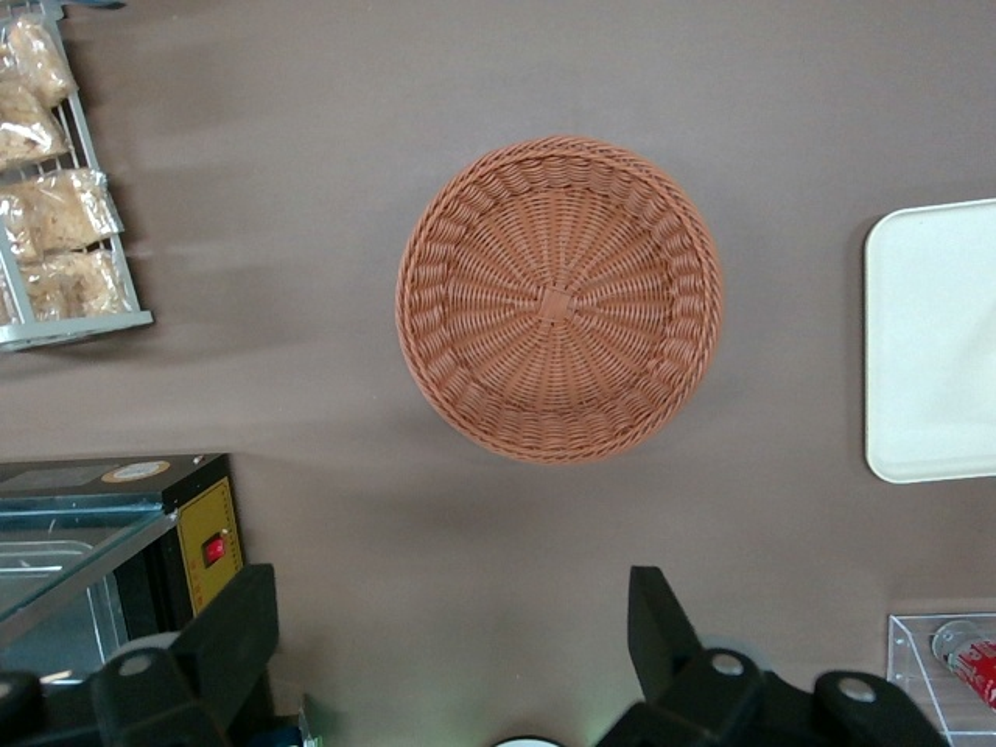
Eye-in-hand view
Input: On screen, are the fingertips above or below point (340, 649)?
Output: above
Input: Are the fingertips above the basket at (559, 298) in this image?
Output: no
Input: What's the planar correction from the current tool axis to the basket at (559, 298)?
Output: right by 7.0 cm / up by 6.2 cm
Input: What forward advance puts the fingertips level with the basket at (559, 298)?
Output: approximately 43.3 cm
